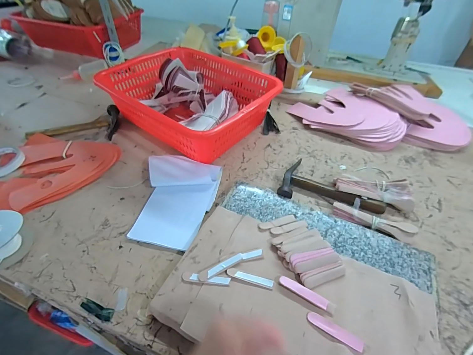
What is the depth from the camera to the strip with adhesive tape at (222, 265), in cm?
41.8
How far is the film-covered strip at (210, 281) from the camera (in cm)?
40.5
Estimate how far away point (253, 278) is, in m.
0.406
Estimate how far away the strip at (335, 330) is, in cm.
35.8
